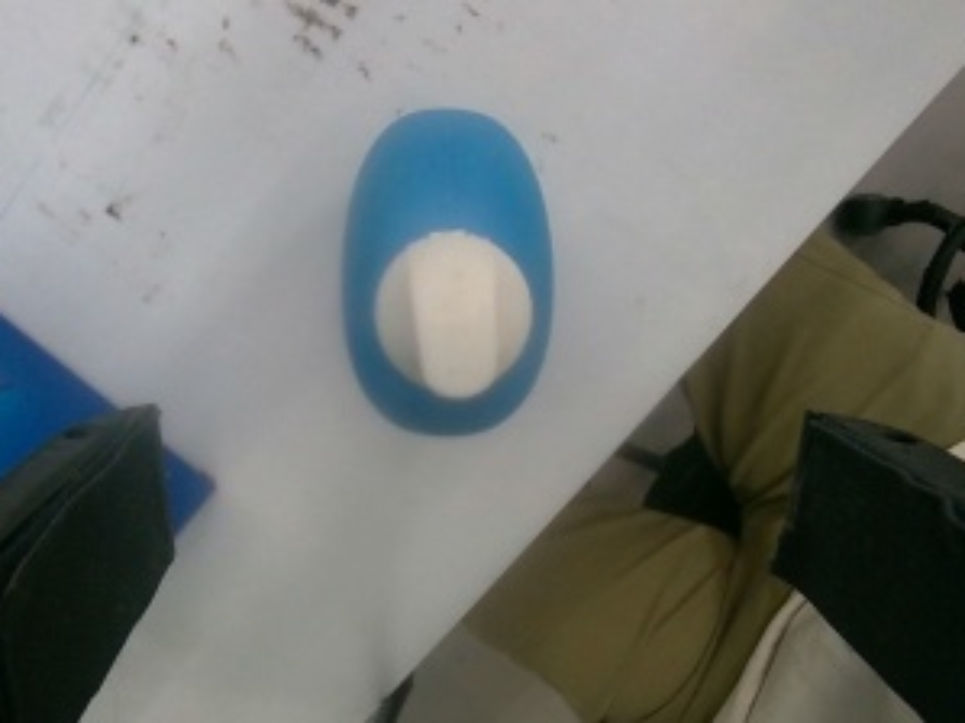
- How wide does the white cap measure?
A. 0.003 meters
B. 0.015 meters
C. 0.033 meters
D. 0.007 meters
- C
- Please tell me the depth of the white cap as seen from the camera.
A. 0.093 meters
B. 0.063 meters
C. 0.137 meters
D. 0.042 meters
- C
